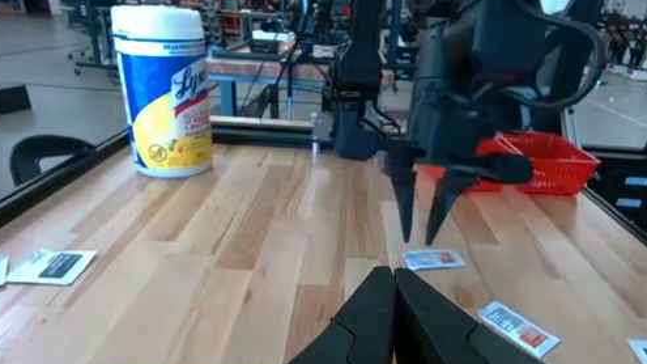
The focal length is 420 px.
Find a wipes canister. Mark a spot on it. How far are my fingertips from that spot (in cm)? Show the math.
Where the fingertips would meet: pixel (399, 293), depth ~ 11.0 cm
Wipes canister: pixel (157, 32), depth ~ 50.1 cm
Forward = object depth - fingertip depth = 50.1 - 11.0 = 39.1 cm
Right of the fingertips ~ -25.2 cm
Down from the fingertips ~ -24.2 cm
Distance = sqrt(forward**2 + right**2 + down**2) = sqrt(39.1**2 + (-25.2)**2 + (-24.2)**2) = 52.4 cm
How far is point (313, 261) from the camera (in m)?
0.428
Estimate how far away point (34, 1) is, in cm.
500.6
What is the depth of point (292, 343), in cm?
32.4
